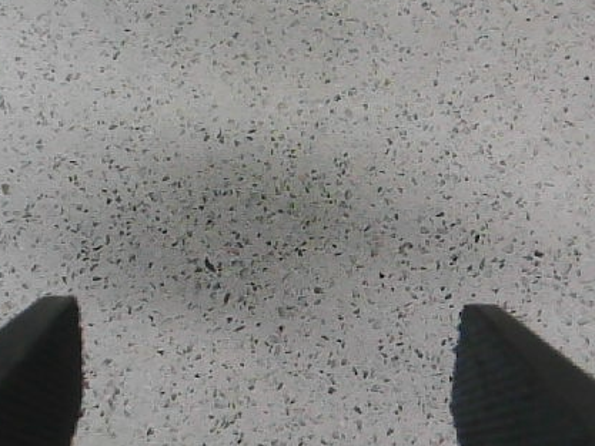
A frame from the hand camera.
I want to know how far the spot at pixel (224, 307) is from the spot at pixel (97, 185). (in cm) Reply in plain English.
The spot at pixel (224, 307) and the spot at pixel (97, 185) are 6.7 centimeters apart.
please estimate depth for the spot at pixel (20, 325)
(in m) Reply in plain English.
The distance between the lens and the spot at pixel (20, 325) is 0.099 meters.
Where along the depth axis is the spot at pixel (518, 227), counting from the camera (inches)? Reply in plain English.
The spot at pixel (518, 227) sits 10.3 inches from the camera.
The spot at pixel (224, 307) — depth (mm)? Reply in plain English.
The distance between the lens and the spot at pixel (224, 307) is 251 millimeters.
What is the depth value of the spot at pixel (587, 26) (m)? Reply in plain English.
The distance from the camera to the spot at pixel (587, 26) is 0.285 meters.
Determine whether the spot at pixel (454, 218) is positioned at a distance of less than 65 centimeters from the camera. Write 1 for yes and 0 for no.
1
